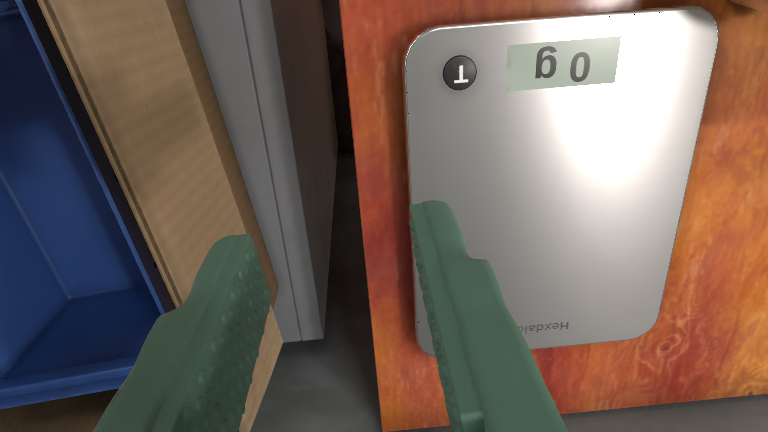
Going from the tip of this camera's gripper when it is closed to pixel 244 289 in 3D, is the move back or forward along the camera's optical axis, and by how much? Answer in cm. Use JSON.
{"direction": "back", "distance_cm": 2.7}

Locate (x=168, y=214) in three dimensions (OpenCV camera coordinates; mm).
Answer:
(-107, -1, 245)

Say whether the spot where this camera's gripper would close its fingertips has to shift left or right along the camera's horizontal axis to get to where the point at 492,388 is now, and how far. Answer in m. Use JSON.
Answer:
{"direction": "right", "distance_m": 0.029}

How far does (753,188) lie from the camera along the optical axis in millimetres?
323

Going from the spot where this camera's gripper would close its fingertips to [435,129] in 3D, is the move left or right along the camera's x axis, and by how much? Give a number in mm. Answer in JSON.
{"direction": "right", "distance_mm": 42}

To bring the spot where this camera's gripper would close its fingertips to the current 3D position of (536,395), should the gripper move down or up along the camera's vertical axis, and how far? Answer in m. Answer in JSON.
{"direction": "down", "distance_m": 0.019}

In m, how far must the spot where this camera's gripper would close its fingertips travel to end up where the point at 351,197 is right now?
0.692

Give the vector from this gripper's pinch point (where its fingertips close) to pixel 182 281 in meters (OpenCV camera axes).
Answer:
(-0.089, 0.028, 0.105)

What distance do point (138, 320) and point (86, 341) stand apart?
0.123 feet

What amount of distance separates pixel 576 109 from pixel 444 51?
82 millimetres

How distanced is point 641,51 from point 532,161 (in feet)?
0.259

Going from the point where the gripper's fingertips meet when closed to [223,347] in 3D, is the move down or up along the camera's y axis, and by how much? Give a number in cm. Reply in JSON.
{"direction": "down", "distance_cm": 2.1}

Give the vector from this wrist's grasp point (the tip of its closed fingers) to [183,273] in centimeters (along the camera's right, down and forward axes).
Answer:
(-8.9, 2.4, 10.6)

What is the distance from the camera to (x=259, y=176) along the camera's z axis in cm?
40.4

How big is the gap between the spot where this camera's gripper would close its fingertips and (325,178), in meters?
0.522

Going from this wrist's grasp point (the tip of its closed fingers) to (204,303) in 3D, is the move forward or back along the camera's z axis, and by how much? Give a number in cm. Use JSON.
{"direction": "back", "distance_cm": 4.3}

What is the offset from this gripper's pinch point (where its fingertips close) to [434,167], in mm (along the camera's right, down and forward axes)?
(42, -33, 138)

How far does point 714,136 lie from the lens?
0.306 metres

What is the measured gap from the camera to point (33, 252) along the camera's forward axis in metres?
0.400

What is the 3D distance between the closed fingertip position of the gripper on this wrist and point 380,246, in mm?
181
